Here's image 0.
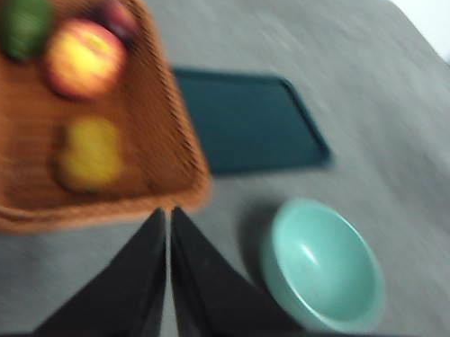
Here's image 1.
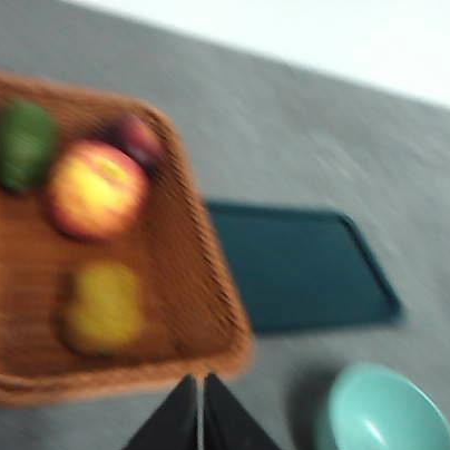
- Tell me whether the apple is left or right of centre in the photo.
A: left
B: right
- A
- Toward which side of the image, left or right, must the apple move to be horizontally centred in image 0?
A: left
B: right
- B
